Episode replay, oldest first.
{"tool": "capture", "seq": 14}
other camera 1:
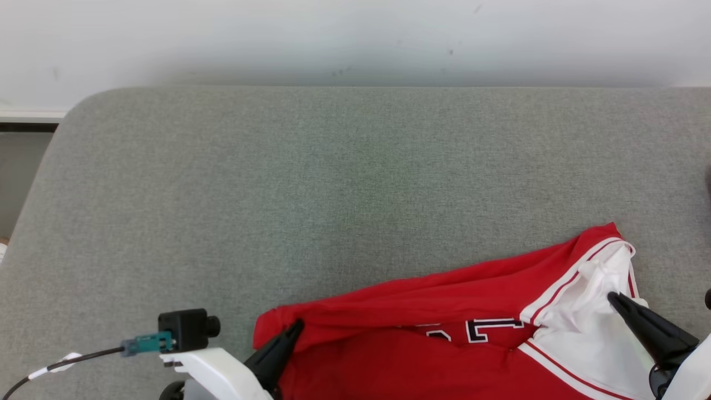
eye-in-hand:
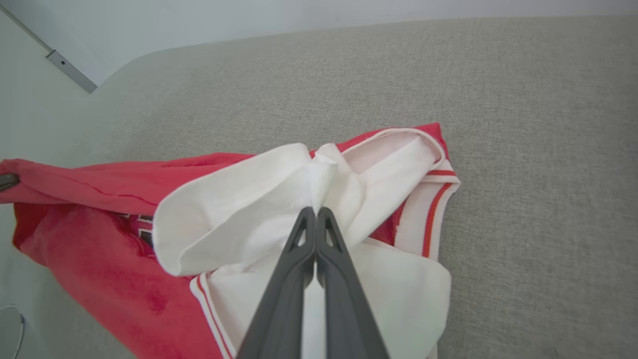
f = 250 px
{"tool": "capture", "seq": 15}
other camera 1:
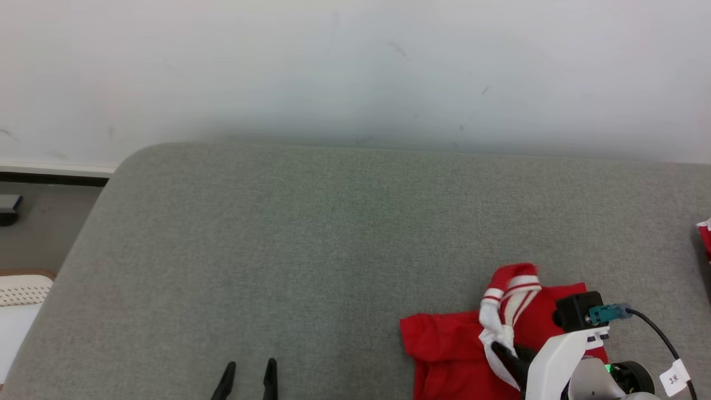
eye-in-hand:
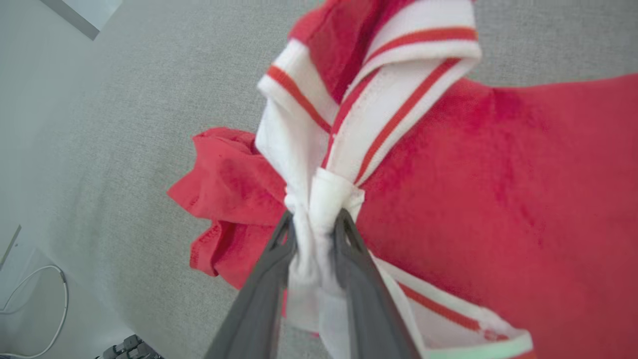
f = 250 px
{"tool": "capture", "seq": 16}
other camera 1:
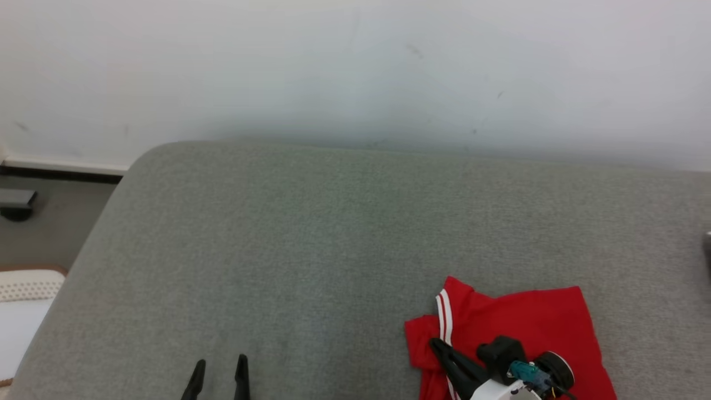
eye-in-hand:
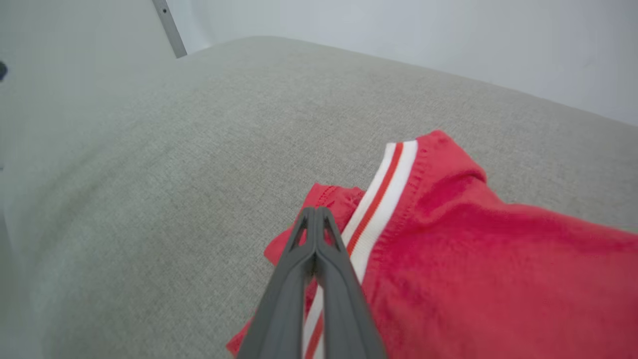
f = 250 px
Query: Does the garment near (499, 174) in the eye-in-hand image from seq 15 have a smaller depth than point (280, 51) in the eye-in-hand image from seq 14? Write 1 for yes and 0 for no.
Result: 1
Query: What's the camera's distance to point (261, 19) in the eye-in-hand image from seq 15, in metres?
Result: 0.234
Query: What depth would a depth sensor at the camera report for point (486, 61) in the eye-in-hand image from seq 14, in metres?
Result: 0.207
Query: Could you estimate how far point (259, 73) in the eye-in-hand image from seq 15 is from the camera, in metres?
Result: 0.208
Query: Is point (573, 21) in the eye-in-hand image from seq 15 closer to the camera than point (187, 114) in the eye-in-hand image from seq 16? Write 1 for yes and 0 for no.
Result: 1
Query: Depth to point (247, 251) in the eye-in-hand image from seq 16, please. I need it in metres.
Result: 0.140
